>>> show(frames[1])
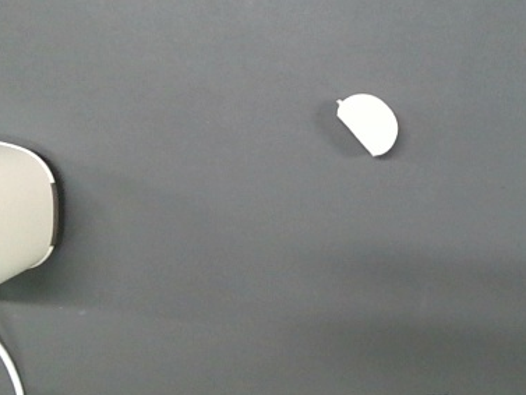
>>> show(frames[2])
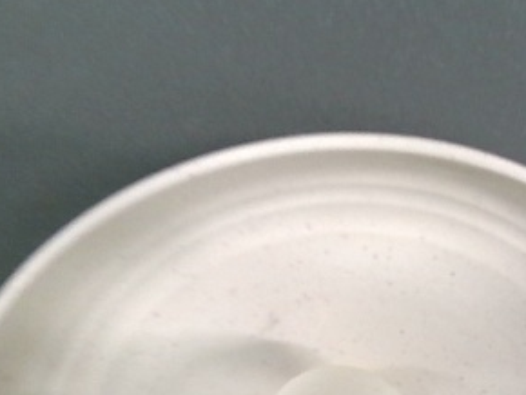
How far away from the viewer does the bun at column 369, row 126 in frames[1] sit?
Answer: That's 53.1 centimeters.
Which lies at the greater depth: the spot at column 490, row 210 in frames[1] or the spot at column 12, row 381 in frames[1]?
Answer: The spot at column 12, row 381 in frames[1], I'd say.
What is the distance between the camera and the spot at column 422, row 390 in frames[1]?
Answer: Somewhere near 58.5 centimeters.
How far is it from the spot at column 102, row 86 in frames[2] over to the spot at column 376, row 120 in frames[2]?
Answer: It comes to 6.5 centimeters.
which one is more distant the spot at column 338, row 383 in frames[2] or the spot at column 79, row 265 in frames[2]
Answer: The spot at column 79, row 265 in frames[2], by depth.
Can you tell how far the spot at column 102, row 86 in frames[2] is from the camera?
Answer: Estimated at 17.8 centimeters.
